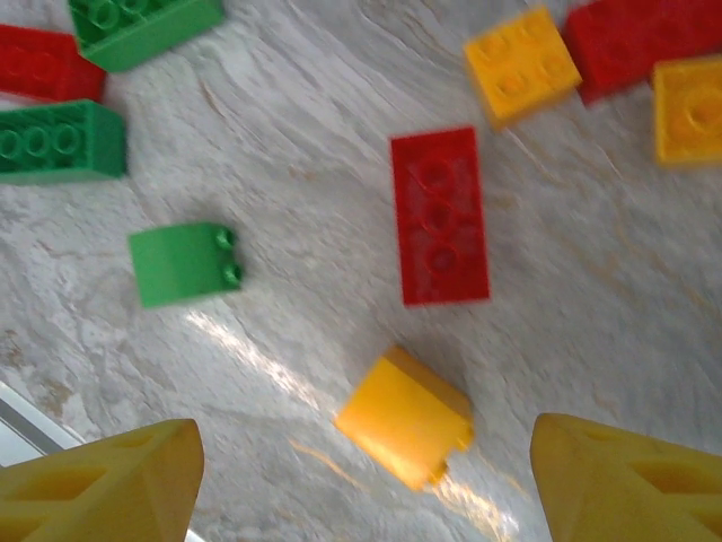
(1) How far does the yellow brick seen at column 405, row 419 lie from the point of view of this shot (inches)? Number only.
Solution: 6.0
(2) Which of the spot at pixel column 349, row 123 and the spot at pixel column 414, row 469 is at the front, depth-wise?
Solution: spot at pixel column 414, row 469
(3) Can you tell me which is farther away, the spot at pixel column 302, row 176 or the spot at pixel column 666, row 451?
Solution: spot at pixel column 302, row 176
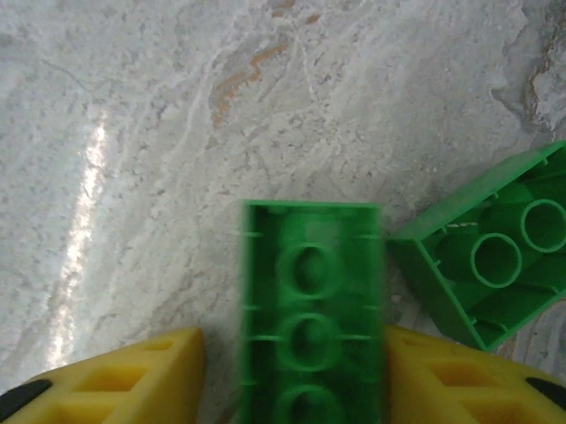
(4) How far does the spot at pixel column 326, row 114 lie from the point of view of this shot (inches)? Number only.
Solution: 4.1
(5) Which of the spot at pixel column 175, row 45 and the green brick seen at column 311, row 336 is at the front, depth-wise?
Solution: green brick seen at column 311, row 336
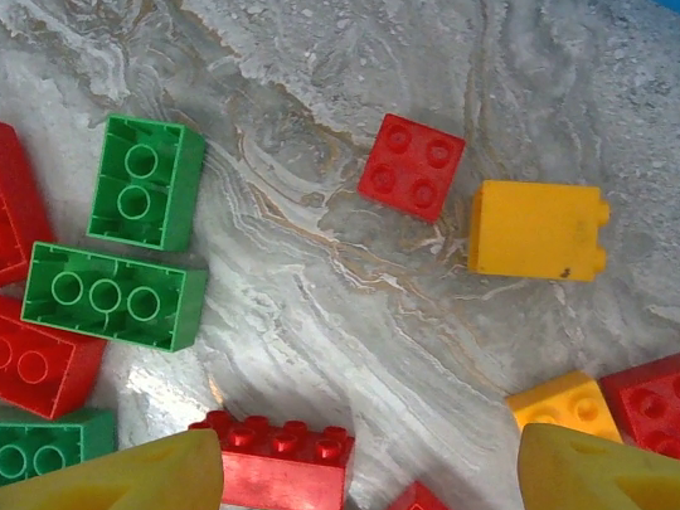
(6) How far does the spot at pixel column 345, row 54 lie from the point of view of this shot (inches)? Number only.
Solution: 8.0
(7) Which of the spot at pixel column 237, row 156 and the red two-by-two lego seen at column 412, row 166 is at the front, depth-wise?
Solution: red two-by-two lego seen at column 412, row 166
